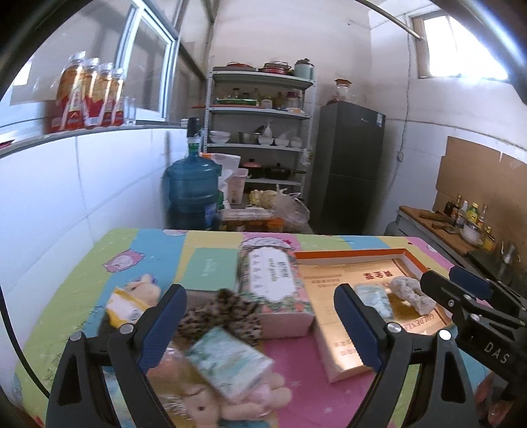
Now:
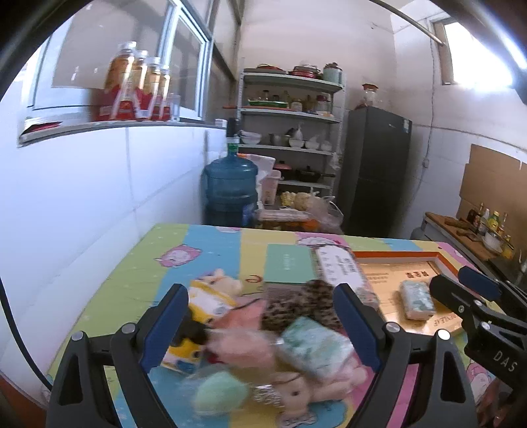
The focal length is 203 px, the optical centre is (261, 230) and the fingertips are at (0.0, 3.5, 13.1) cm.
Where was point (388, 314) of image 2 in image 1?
[327, 325]
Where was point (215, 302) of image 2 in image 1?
[131, 308]
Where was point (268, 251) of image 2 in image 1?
[193, 256]
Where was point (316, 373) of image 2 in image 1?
[220, 391]
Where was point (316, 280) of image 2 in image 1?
[222, 290]
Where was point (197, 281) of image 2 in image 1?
[117, 288]
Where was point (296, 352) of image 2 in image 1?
[201, 365]
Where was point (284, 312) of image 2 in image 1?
[197, 322]
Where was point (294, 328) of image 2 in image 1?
[203, 339]
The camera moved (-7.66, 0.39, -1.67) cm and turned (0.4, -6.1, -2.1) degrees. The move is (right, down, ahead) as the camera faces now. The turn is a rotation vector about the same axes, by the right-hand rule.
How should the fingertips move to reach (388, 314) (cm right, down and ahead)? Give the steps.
Same point in image 1: (327, 325)
Lens distortion: too large to triangulate
Depth ≈ 25.1 cm
Right of the camera ≈ 19.8 cm
Down from the camera ≈ 13.3 cm
From the fingertips = (right, down, depth) - fingertips = (19.8, 13.3, 25.1) - (0.0, 3.5, 13.1) = (19.8, 9.8, 12.0) cm
Is that point where the fingertips would close? no
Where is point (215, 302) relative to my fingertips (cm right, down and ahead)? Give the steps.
Same point in image 1: (131, 308)
Lens distortion: too large to triangulate
Depth ≈ 20.5 cm
Right of the camera ≈ -4.9 cm
Down from the camera ≈ 7.8 cm
From the fingertips = (right, down, depth) - fingertips = (-4.9, 7.8, 20.5) - (0.0, 3.5, 13.1) = (-4.9, 4.3, 7.4) cm
Is that point where the fingertips would close? no
